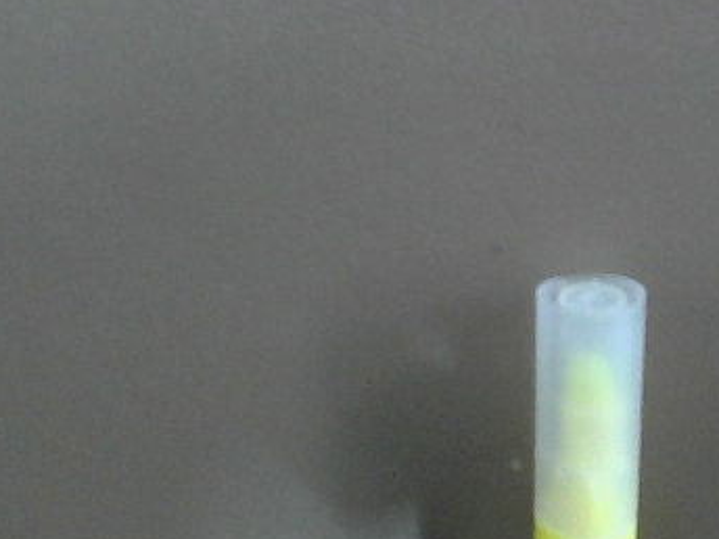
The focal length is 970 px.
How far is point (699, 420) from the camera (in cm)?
15.2
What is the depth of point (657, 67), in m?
0.14
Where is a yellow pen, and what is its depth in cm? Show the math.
Pixel: (588, 316)
Endpoints: (537, 463), (637, 464)
Size in pixels = √((637 − 537)² + (464 − 463)²) = 100 px
Physical size ≈ 1.4 cm
Distance from the camera = focal length × physical size ÷ size in pixels = 970 × 1.4 ÷ 100 = 13.6 cm
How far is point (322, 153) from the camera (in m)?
0.14
